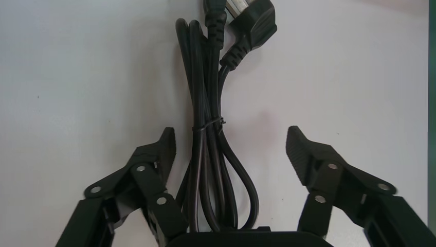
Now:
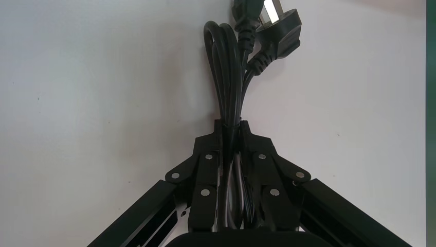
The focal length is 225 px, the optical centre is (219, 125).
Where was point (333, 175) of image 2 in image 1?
hidden
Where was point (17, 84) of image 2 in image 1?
[17, 83]
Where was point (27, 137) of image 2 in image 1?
[27, 137]
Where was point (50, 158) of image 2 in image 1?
[50, 157]
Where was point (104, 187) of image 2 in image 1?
hidden
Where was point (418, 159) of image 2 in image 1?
[420, 159]
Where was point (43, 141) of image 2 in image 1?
[44, 141]
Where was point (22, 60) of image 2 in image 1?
[22, 59]
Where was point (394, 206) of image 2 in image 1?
hidden
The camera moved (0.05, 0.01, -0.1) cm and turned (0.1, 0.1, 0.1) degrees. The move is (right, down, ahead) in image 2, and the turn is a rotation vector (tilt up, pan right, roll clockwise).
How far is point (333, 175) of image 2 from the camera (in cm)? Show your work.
Match in image 1: hidden, so can't triangulate
Depth by eye: about 22.6 cm
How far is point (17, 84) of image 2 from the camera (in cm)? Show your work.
Match in image 1: (17, 83)
Lens distortion: small
With the camera's turn undone = (17, 83) rotated by (-0.1, -0.1, -0.1) degrees = (16, 84)
Parallax in x = 16 - 17 = -1 px, too small to triangulate
Depth by eye: about 12.8 cm
